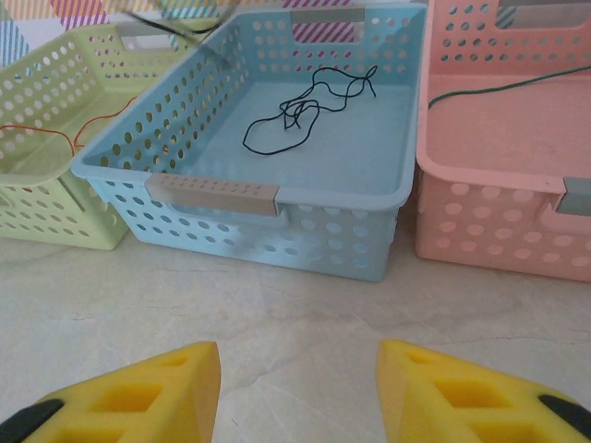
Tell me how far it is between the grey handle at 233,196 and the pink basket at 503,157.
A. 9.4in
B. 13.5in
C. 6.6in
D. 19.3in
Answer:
A
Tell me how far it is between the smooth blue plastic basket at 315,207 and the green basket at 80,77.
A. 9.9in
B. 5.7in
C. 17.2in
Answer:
C
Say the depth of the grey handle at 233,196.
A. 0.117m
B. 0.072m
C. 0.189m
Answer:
C
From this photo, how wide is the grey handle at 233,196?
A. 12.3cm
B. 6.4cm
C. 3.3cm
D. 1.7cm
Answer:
D
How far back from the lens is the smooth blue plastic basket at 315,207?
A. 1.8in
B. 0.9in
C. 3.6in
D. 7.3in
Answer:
D
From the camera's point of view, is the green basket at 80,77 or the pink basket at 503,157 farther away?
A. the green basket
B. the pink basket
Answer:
A
